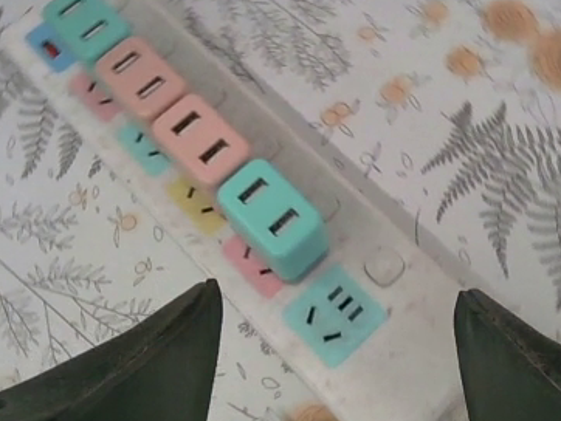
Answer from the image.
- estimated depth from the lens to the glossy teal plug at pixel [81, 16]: 27.2 cm
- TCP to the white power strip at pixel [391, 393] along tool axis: 2.7 cm
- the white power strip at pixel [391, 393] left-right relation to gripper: right
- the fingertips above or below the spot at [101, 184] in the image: below
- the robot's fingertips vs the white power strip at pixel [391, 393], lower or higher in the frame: higher
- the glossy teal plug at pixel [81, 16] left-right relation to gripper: left
